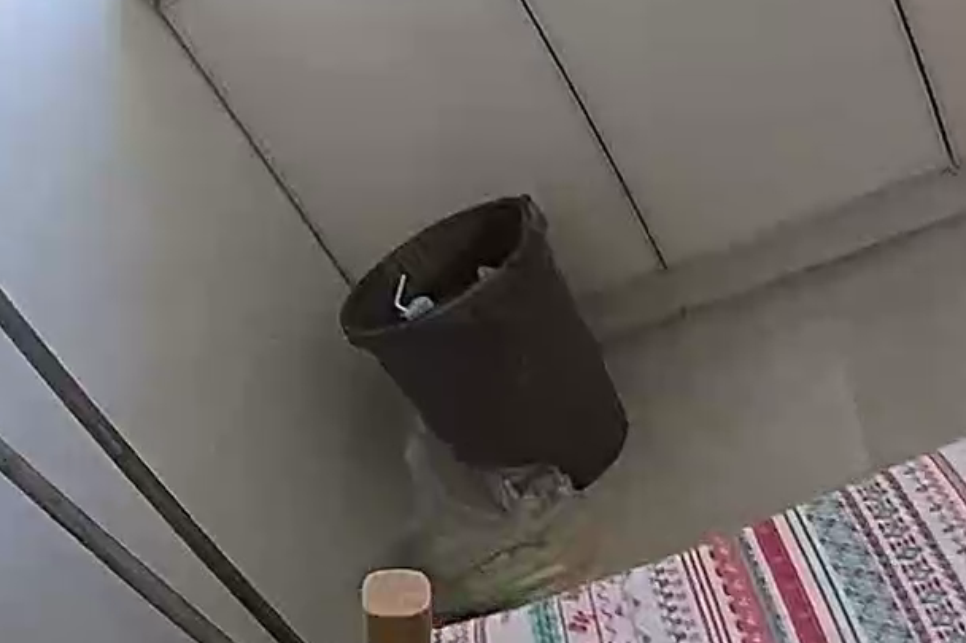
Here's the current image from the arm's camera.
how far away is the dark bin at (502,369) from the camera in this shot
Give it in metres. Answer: 1.043 metres
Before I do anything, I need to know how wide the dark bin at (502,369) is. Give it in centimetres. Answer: 21.7 centimetres
